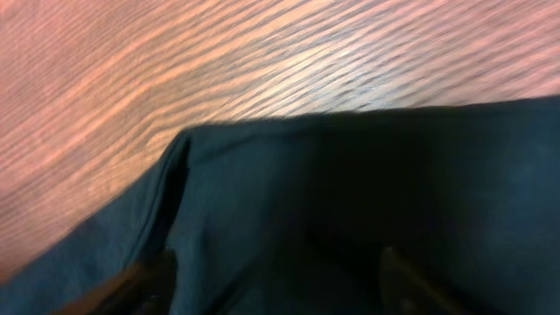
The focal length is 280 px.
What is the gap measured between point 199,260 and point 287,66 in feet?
0.280

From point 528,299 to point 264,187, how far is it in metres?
0.092

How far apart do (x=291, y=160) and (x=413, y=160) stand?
4.2cm

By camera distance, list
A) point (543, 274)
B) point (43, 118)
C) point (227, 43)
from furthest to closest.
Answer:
point (43, 118) → point (227, 43) → point (543, 274)

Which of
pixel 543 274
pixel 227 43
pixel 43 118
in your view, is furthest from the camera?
pixel 43 118

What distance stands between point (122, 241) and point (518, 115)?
16.0 cm

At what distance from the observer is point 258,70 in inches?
4.47

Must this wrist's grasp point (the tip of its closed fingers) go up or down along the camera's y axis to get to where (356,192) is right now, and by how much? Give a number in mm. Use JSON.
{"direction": "up", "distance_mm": 22}

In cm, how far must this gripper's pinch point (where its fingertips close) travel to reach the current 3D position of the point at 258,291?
2.4

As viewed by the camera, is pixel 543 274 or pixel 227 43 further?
pixel 227 43

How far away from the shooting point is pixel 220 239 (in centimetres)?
11.3

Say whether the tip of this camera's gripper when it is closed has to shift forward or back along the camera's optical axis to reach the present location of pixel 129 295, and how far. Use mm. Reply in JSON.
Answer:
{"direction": "back", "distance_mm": 29}

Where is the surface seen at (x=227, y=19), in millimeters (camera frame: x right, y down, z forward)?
(-21, -57, 117)

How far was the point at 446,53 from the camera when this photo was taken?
96mm

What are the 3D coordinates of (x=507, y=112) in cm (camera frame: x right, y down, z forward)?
(7.5, -1.4, 9.2)

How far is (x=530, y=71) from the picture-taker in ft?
0.295

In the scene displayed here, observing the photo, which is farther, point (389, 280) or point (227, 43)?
point (227, 43)

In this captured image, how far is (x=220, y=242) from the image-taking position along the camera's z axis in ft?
0.372

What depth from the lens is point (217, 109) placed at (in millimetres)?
118

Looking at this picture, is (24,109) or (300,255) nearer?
(300,255)

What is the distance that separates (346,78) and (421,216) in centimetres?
5.5

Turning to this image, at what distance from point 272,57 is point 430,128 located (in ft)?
0.208

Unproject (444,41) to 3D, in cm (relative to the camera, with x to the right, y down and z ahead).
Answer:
(5.7, -3.9, 9.6)

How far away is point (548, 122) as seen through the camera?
0.089m

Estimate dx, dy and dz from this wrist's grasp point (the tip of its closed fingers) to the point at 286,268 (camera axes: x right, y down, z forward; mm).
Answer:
(4, 7, 12)

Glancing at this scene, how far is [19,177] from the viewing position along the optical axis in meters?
0.147

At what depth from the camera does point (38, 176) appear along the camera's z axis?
144mm
